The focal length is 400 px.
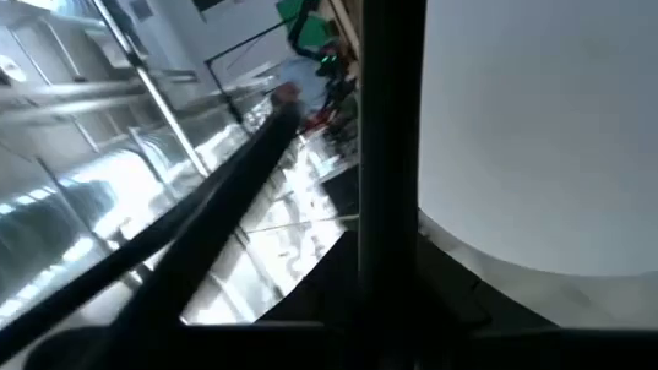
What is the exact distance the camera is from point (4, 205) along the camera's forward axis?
2.18 metres

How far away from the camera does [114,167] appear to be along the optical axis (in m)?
2.74

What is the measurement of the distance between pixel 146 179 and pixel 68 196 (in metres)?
0.54

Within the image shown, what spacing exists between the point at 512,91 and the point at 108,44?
3.30m

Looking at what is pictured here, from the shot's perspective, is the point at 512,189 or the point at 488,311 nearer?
the point at 488,311

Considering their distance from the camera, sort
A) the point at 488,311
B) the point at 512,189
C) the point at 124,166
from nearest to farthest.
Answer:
the point at 488,311 → the point at 512,189 → the point at 124,166

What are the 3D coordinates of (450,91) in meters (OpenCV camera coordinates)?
(0.048, -0.037, 0.153)

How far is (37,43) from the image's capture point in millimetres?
2494

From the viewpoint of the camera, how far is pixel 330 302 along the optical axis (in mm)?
67

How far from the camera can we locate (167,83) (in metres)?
3.06

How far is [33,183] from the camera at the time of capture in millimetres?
2322

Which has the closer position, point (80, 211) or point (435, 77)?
point (435, 77)

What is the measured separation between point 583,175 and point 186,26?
3323mm

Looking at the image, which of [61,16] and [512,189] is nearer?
[512,189]

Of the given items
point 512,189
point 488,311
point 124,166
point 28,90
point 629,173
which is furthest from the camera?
point 124,166

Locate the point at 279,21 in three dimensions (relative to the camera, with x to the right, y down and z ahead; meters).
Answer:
(-0.369, -1.243, 3.012)

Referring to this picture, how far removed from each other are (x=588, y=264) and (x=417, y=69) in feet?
0.39

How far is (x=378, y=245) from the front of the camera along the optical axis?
0.07 m

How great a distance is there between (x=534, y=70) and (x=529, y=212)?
0.171 feet

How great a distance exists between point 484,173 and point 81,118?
9.824 ft

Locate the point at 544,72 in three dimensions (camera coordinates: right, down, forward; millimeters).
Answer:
(75, -39, 133)

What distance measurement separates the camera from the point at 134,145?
9.552 ft

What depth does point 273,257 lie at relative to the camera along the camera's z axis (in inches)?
111.31
